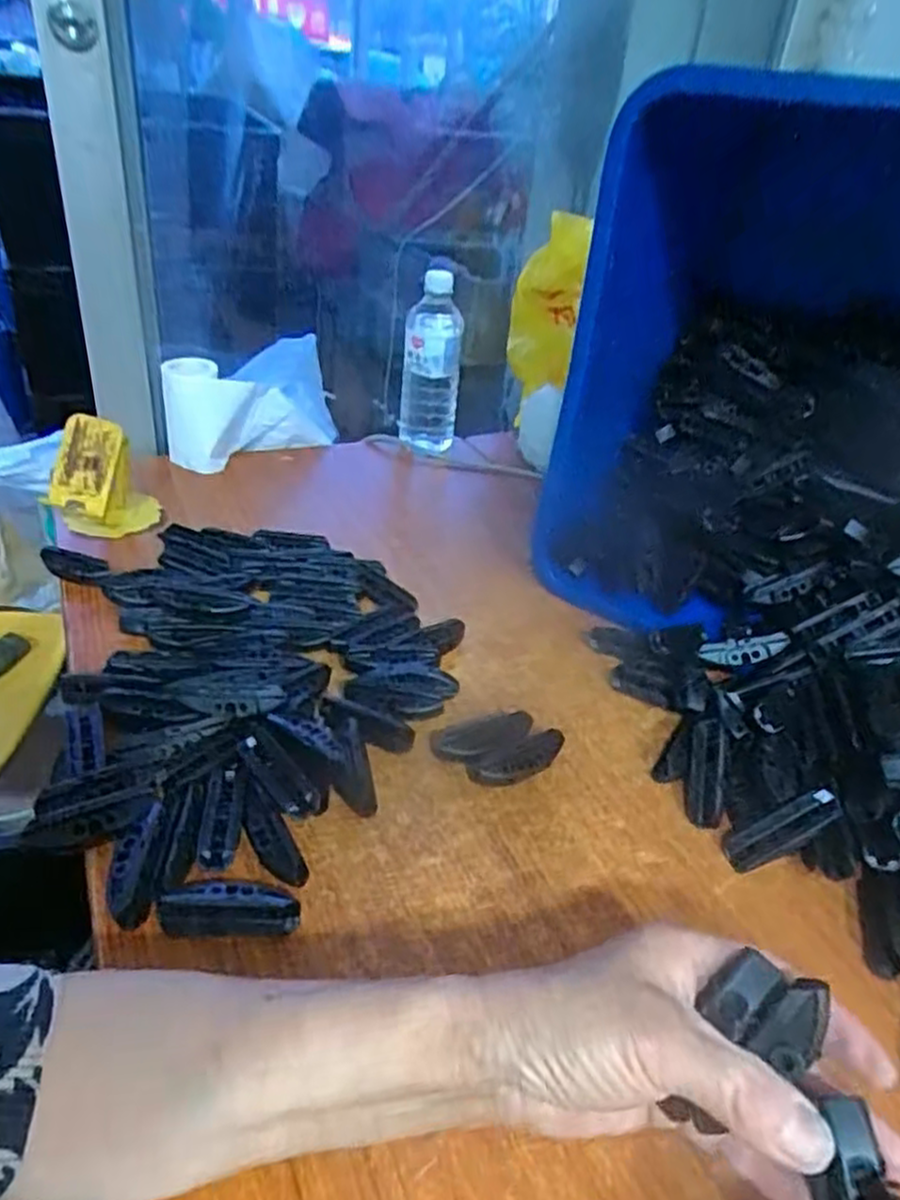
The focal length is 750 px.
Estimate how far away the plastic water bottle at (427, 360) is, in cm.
92.6
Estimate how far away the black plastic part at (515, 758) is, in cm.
50.2
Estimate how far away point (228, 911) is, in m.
0.380
